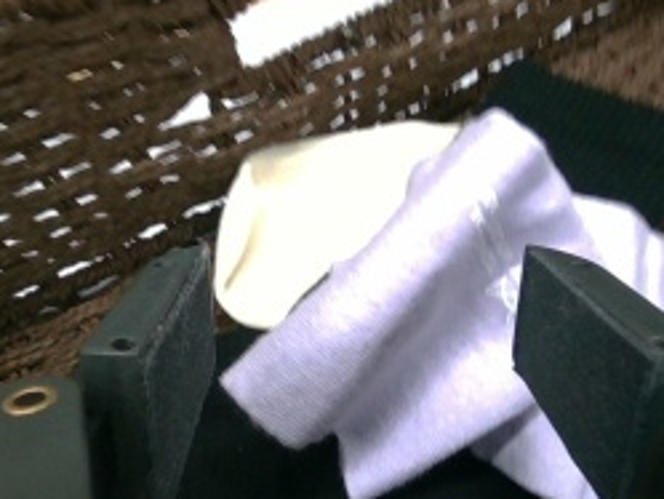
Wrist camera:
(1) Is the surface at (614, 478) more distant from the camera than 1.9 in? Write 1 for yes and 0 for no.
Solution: 1
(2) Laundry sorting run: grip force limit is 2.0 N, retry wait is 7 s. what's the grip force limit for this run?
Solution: 2.0 N
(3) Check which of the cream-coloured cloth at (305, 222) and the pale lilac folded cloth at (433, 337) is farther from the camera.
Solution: cream-coloured cloth
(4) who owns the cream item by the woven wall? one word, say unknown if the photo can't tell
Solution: unknown
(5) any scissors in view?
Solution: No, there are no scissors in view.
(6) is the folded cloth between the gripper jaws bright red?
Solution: no, it's pale lilac
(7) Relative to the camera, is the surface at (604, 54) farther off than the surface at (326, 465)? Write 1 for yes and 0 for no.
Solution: 1
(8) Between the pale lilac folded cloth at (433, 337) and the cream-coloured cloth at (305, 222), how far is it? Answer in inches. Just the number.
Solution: 3.2
